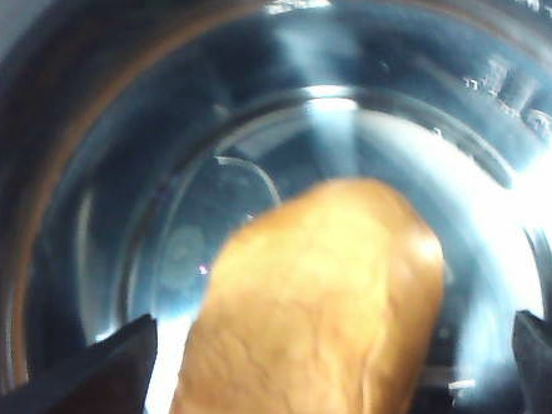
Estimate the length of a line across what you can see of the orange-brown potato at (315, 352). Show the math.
Physical size: about 4.8 cm
Edge pixels: (200, 317), (415, 384)
Size in the image = sqrt((415 - 200)^2 + (384 - 317)^2) = 225 px
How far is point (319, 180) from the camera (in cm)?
18.9
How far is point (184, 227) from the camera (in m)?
0.19
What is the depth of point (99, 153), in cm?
17.3
